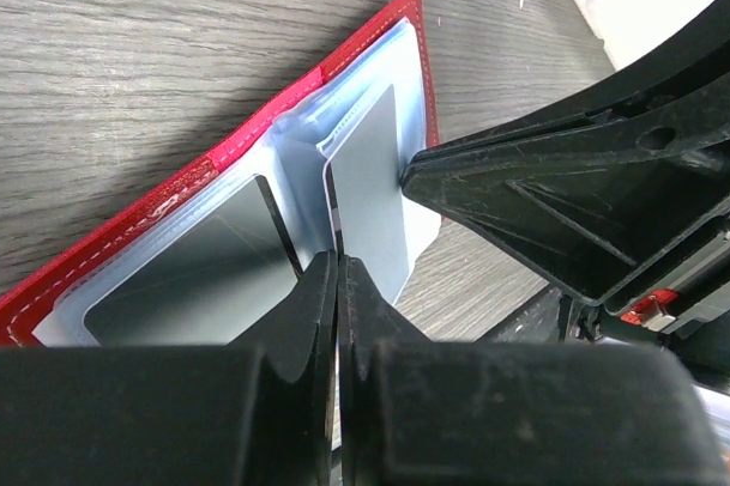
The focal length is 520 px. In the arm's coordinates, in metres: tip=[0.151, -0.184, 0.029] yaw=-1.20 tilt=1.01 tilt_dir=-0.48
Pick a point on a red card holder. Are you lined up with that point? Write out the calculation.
Red card holder: at (10, 319)
Spot straight below the gripper: (278, 245)
Error right in the image ~ -0.077 m
Error up in the image ~ 0.007 m (measured in the arm's xy plane; from this camera angle, the point appears below the landing spot)
Image right, in the arm's axes = (cos(yaw), sin(yaw)) = (cos(-1.20), sin(-1.20)) = (0.362, -0.932)
Image up, in the arm's axes = (-sin(yaw), cos(yaw)) = (0.932, 0.362)
Move = error right * image right + error up * image up = -0.077 * (0.362, -0.932) + 0.007 * (0.932, 0.362) = (-0.021, 0.074) m
Target = tip + move = (0.151, -0.184) + (-0.021, 0.074) = (0.130, -0.110) m
Distance to move = sqrt((-0.021)**2 + 0.074**2) = 0.077 m
Lined up (within 0.02 m)? 0.077 >= 0.02, so no
